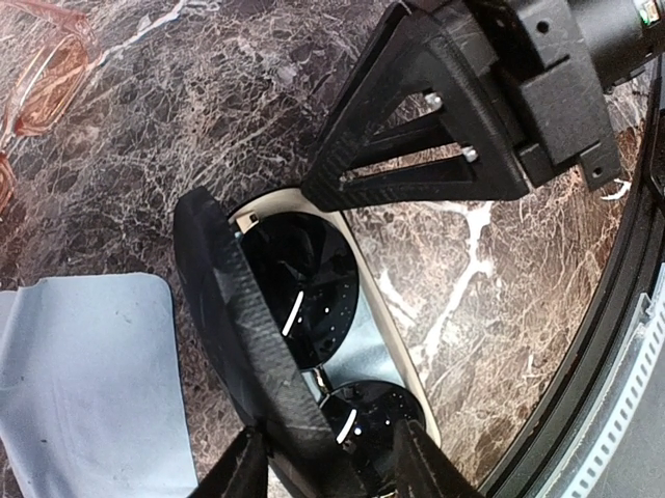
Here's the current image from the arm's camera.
Question: The surface at <273, 297> and the surface at <190, 127>: which one is nearer to the camera?
Options: the surface at <190, 127> | the surface at <273, 297>
Answer: the surface at <273, 297>

Question: The surface at <124, 385> and the surface at <555, 21>: which one is nearer to the camera?
Options: the surface at <124, 385> | the surface at <555, 21>
Answer: the surface at <555, 21>

Question: The surface at <193, 347> and the surface at <489, 27>: which one is nearer to the camera?
Options: the surface at <489, 27> | the surface at <193, 347>
Answer: the surface at <489, 27>

Question: how far between the surface at <208, 245> and the surface at <555, 21>
Options: 21.9 centimetres | 10.2 centimetres
Answer: 10.2 centimetres

Question: Estimate the distance between the camera and the surface at <208, 245>.
Options: 4.5 centimetres | 9.5 centimetres
Answer: 9.5 centimetres

Question: Judging from the image, how far is the surface at <273, 297> from the surface at <190, 127>?
Options: 3.4 centimetres | 4.8 centimetres | 9.6 centimetres | 6.8 centimetres
Answer: 9.6 centimetres

